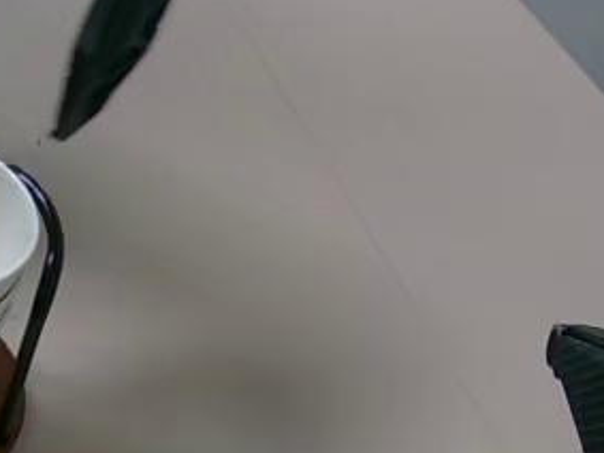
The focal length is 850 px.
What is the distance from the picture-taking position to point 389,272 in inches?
21.83

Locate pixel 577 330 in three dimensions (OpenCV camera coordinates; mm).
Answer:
(32, 12, 106)

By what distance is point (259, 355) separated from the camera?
0.461 meters

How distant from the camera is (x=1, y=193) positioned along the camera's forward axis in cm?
29.5

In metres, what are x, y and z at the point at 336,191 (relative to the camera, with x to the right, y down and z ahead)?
(0.022, -0.024, 0.583)

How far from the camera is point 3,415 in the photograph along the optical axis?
34.6 centimetres

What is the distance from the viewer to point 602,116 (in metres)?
0.861

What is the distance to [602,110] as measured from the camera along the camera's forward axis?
2.863ft

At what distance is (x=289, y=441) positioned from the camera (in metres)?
0.433

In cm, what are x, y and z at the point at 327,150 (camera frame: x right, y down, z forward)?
(1.7, -5.3, 60.8)

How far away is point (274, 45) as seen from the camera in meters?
0.666

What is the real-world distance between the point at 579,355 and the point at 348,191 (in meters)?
0.488

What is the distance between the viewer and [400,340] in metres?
0.517
